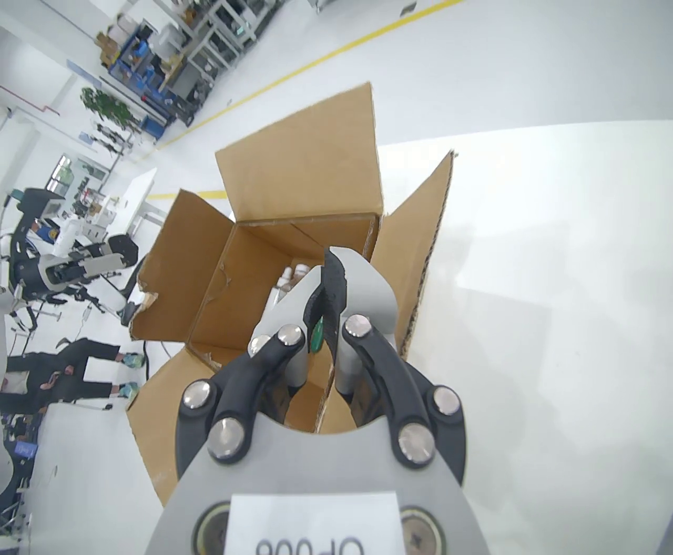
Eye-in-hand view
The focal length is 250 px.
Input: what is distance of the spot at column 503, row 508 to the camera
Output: 231mm
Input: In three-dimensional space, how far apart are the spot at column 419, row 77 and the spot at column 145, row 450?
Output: 2000mm
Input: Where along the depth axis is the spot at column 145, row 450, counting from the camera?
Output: 276mm
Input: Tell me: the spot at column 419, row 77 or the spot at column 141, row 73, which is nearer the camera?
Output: the spot at column 419, row 77
